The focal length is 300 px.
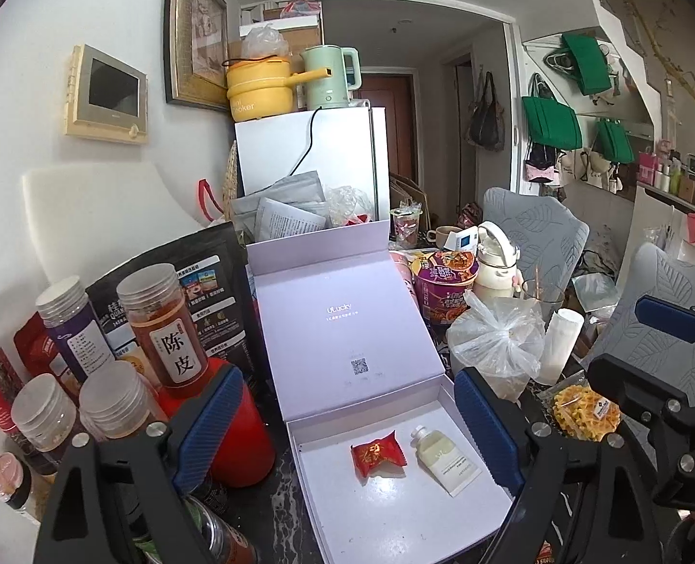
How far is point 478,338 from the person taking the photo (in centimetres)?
37.3

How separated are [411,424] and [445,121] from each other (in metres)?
3.31

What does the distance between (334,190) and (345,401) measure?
547 millimetres

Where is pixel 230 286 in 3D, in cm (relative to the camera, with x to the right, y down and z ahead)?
(-14.3, 0.5, 34.3)

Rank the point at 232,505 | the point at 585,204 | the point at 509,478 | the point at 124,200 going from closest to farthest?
1. the point at 509,478
2. the point at 232,505
3. the point at 124,200
4. the point at 585,204

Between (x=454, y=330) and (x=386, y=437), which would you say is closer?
(x=386, y=437)

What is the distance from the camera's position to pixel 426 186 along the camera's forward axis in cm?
361.4

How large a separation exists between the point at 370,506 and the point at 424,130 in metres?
3.80

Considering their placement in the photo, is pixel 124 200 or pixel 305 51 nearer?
pixel 124 200

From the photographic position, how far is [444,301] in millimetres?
529

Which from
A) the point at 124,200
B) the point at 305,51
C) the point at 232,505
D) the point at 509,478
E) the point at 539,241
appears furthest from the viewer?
the point at 305,51

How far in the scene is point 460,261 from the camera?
0.56m

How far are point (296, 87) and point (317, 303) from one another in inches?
31.41

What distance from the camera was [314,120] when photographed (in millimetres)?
862

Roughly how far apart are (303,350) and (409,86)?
3929 millimetres

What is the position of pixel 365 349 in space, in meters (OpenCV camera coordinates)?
(0.024, 0.090, 0.387)

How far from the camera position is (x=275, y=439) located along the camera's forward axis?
362 millimetres

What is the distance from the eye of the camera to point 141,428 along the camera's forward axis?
0.16 meters

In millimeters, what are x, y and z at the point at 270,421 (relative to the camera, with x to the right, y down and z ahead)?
(-112, 203, 388)

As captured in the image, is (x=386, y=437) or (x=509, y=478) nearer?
(x=509, y=478)

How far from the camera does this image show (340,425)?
0.35 m

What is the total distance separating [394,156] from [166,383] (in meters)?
3.93

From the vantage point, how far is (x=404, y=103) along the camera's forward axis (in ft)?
10.85
